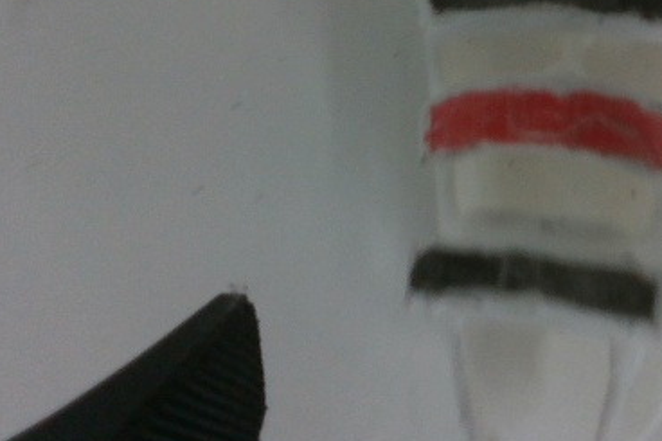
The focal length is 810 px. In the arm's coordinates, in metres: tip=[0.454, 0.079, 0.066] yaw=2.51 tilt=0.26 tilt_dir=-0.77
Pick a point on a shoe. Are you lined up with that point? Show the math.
Shoe: pixel (553, 171)
Going straight down, the gripper lands at: (514, 333)
Offset right in the picture ~ 0.005 m
Offset up in the picture ~ 0.027 m
Picture right, in the arm's axes = (cos(yaw), sin(yaw)) = (cos(2.51), sin(2.51)) = (-0.807, 0.590)
Picture up, in the arm's axes = (-sin(yaw), cos(yaw)) = (-0.590, -0.807)
Move = offset right * picture right + offset up * picture up = 0.005 * (-0.807, 0.590) + 0.027 * (-0.590, -0.807) = (-0.020, -0.019) m
Target = tip + move = (0.454, 0.079) + (-0.020, -0.019) = (0.434, 0.060) m
Distance to move = sqrt((-0.020)**2 + (-0.019)**2) = 0.028 m
Lined up (within 0.02 m)? 0.028 >= 0.02, so no
